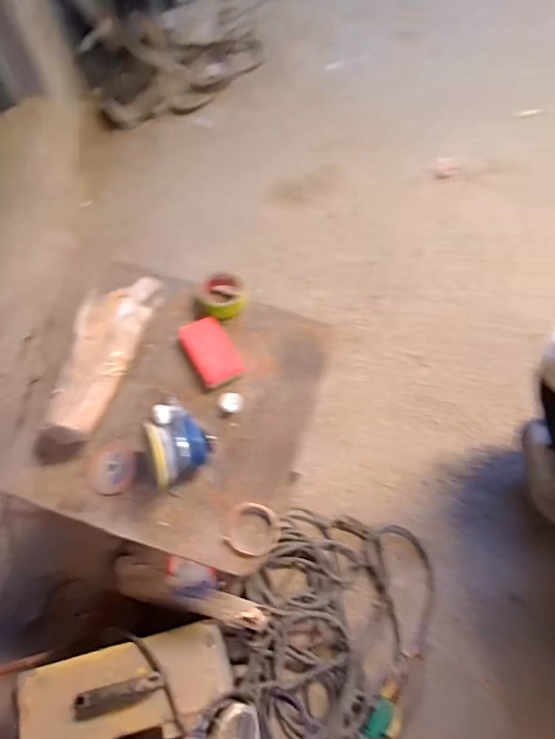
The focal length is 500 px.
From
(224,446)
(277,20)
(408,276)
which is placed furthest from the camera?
(277,20)

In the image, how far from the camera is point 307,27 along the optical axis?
2254 millimetres

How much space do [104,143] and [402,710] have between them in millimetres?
2117

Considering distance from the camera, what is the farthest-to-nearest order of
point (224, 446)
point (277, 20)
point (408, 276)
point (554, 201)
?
point (277, 20) > point (554, 201) > point (408, 276) > point (224, 446)

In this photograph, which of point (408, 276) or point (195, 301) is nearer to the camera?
point (195, 301)

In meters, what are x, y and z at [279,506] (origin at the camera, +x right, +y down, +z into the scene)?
(0.005, 0.362, 1.288)

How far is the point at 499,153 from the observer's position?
6.200ft

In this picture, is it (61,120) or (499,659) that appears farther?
(61,120)

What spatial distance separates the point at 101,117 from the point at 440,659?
2.107 metres

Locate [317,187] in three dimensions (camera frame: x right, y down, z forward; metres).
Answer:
(0.134, -0.599, 1.742)

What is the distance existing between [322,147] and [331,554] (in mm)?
1342

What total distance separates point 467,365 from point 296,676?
0.920 meters

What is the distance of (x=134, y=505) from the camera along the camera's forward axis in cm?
88.1

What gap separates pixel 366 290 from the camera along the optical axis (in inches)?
62.47

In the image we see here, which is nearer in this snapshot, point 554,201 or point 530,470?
point 530,470

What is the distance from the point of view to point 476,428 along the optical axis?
1.387m

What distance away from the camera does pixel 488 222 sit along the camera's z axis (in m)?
1.762

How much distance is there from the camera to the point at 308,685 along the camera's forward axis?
1.105m

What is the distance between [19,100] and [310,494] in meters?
1.563

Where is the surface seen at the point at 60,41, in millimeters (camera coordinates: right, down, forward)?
(-703, -1055, 1735)

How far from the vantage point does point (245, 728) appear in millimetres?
1020

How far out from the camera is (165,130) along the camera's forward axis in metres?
1.848

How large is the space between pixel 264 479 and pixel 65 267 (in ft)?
3.564
